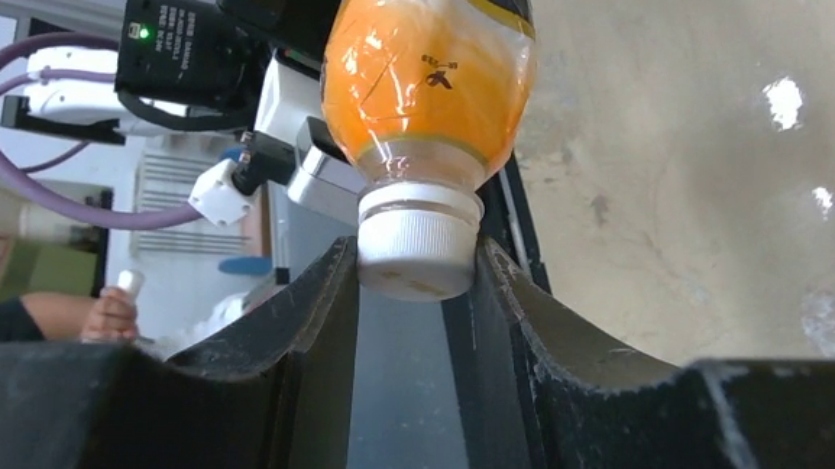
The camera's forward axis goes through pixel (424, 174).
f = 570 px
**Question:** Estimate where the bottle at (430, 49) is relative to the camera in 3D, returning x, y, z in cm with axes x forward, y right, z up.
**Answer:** 14.8, 0.2, 3.2

